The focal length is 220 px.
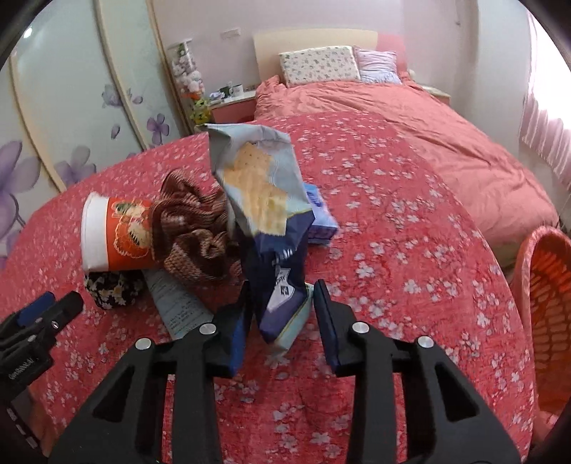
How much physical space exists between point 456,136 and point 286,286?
48.23 inches

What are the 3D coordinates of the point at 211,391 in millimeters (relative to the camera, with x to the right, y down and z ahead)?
(-23, 48, 51)

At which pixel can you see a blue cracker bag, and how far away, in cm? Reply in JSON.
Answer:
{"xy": [264, 200], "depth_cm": 10.2}

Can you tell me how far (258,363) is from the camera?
113 mm

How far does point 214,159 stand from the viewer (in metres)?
0.102

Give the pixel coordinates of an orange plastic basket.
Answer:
(550, 321)

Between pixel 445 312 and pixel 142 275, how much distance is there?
22.4 cm

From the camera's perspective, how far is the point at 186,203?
126 millimetres

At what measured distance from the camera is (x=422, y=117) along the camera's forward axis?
0.957 m

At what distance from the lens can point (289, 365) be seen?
11.1 centimetres

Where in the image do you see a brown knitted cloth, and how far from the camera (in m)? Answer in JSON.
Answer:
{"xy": [193, 236], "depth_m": 0.118}

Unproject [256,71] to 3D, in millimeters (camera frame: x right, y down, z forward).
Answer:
(-278, -1527, 1671)

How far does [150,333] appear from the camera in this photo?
0.129 metres

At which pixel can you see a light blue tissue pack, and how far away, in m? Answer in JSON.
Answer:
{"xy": [321, 218], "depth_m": 0.153}

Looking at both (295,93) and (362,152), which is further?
(295,93)

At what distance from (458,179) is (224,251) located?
2.547 ft

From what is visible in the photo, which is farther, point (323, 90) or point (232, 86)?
point (232, 86)

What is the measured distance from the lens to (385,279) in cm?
13.8

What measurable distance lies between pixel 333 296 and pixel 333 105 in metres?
1.275

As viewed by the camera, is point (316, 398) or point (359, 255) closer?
point (316, 398)

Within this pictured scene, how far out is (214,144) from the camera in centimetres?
10.3
